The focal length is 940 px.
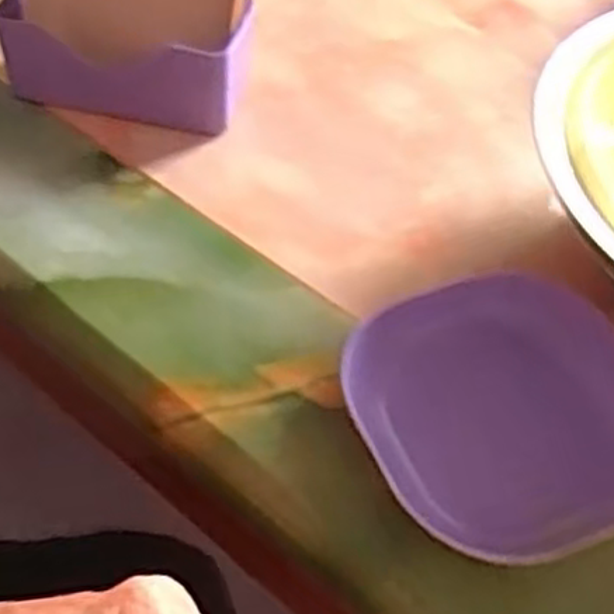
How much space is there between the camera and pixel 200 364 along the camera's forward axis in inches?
17.58

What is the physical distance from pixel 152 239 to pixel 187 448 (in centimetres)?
12.1

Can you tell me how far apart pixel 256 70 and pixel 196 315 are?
0.663 ft

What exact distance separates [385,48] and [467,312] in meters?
0.25

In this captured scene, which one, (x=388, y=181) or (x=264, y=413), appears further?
(x=388, y=181)

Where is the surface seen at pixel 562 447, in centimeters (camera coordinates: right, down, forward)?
(10.6, 5.7, 40.6)

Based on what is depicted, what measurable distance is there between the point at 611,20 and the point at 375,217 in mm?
166

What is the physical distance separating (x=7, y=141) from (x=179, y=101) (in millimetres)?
106

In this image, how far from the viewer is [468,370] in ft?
1.39

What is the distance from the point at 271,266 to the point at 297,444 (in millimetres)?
105

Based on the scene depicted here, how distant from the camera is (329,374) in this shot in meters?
0.45

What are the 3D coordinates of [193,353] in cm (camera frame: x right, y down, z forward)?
(-5.5, 2.1, 45.0)

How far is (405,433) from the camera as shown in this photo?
1.311 ft

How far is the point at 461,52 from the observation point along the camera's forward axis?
0.62 meters

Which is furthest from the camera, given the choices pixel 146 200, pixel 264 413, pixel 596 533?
pixel 146 200

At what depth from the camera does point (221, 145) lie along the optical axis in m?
0.55

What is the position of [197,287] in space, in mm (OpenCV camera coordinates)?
(-56, -11, 475)

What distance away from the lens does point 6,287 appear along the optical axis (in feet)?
1.58

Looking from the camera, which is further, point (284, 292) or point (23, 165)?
point (23, 165)

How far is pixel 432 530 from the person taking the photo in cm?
38.2

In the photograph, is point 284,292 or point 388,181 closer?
point 284,292

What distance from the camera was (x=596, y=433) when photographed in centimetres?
41.2

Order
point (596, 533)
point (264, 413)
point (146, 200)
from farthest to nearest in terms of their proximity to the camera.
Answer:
1. point (146, 200)
2. point (264, 413)
3. point (596, 533)
